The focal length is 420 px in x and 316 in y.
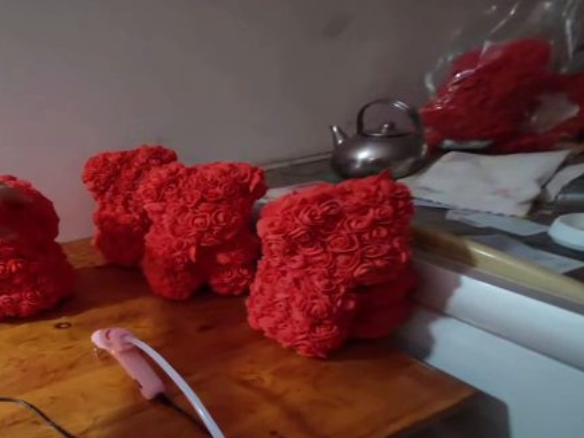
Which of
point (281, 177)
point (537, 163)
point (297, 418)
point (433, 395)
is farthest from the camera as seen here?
point (281, 177)

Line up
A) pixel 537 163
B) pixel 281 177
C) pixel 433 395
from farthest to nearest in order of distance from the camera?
1. pixel 281 177
2. pixel 537 163
3. pixel 433 395

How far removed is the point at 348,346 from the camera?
0.551 meters

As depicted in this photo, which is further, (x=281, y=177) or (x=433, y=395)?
(x=281, y=177)

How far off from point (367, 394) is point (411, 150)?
0.559m

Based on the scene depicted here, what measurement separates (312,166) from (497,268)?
51.9 cm

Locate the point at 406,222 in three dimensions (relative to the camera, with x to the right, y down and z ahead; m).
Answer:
(0.101, 0.009, 0.496)

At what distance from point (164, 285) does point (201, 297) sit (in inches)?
2.52

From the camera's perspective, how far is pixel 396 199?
50.8 cm

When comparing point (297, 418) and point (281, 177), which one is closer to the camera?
point (297, 418)

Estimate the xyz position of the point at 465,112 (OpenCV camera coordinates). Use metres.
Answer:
(0.278, -0.231, 1.040)

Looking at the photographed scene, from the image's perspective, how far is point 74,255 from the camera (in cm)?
71.8

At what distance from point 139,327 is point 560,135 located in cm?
93.8

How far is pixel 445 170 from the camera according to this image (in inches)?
33.22

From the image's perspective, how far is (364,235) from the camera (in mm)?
462

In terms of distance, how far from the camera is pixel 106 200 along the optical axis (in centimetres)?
63.7

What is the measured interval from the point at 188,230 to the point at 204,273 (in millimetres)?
95

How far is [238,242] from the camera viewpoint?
602 mm

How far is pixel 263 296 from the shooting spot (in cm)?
50.6

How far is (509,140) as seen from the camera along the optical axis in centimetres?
108.8

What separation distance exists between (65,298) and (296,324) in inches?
13.19

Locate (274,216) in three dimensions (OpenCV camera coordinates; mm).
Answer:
(-17, -4, 457)

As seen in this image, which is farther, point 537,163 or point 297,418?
point 537,163
